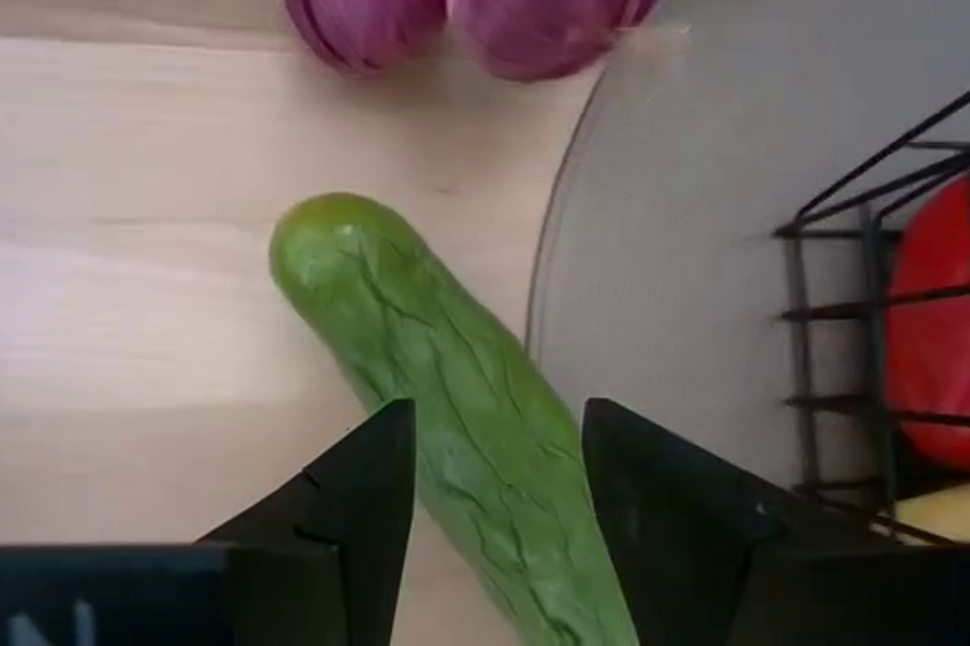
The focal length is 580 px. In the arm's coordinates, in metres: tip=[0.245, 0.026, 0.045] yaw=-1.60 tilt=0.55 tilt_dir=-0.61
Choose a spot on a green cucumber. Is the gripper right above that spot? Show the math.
Green cucumber: pixel (422, 346)
Going straight down, the gripper lands at: (460, 422)
Error right in the picture ≈ -0.008 m
Error up in the picture ≈ 0.017 m
Picture right, in the arm's axes = (cos(yaw), sin(yaw)) = (cos(-1.60), sin(-1.60)) = (-0.029, -1.000)
Picture up, in the arm's axes = (-sin(yaw), cos(yaw)) = (1.000, -0.029)
Move = error right · picture right + error up · picture up = -0.008 · (-0.029, -1.000) + 0.017 · (1.000, -0.029) = (0.017, 0.008) m
New position = tip + move = (0.245, 0.026) + (0.017, 0.008) = (0.262, 0.034) m
Length of the move = √(0.017² + 0.008²) = 0.019 m
Lined up (within 0.02 m)? 0.019 < 0.02, so yes
